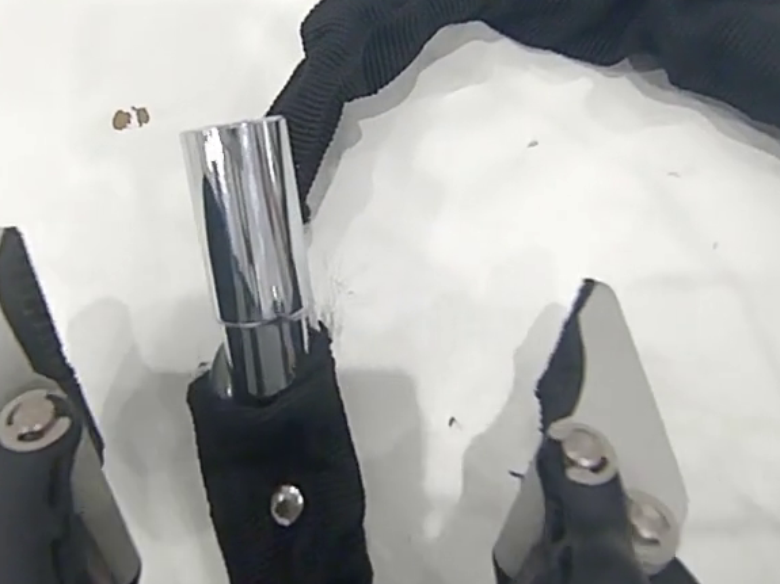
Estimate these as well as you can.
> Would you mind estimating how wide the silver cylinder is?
1.7 centimetres
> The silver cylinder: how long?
4.7 centimetres
